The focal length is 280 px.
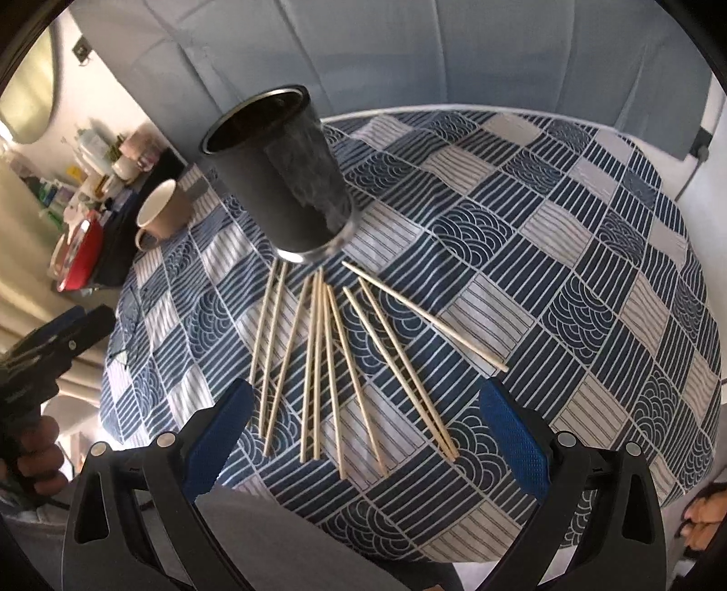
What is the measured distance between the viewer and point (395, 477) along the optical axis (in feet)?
0.67

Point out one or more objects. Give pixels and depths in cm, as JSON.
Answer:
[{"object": "blue patterned cloth", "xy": [568, 273], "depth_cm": 23.4}]

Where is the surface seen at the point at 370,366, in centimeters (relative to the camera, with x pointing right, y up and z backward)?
(0.7, -5.8, -24.9)

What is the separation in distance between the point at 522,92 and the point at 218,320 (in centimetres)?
56.9

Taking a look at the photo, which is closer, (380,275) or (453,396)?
(453,396)

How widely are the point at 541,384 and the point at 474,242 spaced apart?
158mm

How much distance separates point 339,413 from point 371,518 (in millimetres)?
105

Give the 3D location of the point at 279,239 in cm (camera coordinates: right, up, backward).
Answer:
(-8.9, 6.6, -28.5)

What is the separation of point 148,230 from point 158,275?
0.264 ft

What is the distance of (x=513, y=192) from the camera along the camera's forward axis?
0.938ft

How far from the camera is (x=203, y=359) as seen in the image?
0.961 ft

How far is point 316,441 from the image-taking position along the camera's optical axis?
9.06 inches

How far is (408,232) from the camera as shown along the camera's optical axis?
0.29 m

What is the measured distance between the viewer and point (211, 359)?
0.953 feet

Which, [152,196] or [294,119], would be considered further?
[152,196]

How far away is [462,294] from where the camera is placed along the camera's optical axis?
0.26 meters

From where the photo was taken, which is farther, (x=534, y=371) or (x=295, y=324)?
(x=295, y=324)

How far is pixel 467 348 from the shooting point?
23.5 cm
